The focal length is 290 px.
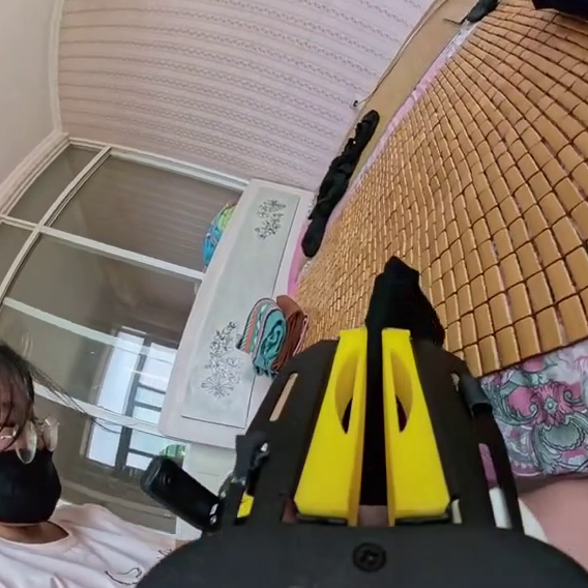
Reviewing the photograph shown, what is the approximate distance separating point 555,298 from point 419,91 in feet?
2.689

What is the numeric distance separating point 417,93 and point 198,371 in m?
1.469

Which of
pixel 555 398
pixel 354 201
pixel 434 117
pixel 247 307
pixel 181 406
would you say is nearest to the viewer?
pixel 555 398

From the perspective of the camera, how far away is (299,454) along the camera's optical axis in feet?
0.217

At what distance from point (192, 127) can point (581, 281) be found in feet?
7.628

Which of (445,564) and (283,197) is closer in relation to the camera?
(445,564)

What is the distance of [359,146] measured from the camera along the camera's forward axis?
1.152 m

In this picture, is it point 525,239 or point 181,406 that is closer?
point 525,239

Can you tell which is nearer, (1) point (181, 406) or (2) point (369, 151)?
(2) point (369, 151)

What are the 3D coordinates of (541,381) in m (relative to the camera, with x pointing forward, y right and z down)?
(0.170, 0.199, 0.069)

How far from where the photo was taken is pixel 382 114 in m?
1.039

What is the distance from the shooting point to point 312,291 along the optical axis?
116.8 cm

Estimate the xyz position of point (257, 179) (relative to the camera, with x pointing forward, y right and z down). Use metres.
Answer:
(2.182, -0.307, -0.866)

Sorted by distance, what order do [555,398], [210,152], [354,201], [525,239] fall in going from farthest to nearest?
[210,152] > [354,201] > [525,239] > [555,398]

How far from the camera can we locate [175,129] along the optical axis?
192.3 centimetres

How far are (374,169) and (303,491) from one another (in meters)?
0.964

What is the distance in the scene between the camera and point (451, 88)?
49.9 centimetres

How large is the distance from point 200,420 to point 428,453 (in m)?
1.457

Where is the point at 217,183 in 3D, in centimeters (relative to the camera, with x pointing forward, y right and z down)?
(218.6, -60.9, -83.8)

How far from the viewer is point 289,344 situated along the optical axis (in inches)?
41.47

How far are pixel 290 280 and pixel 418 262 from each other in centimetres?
134.2

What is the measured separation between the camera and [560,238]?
184 mm

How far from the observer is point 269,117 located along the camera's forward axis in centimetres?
179.0
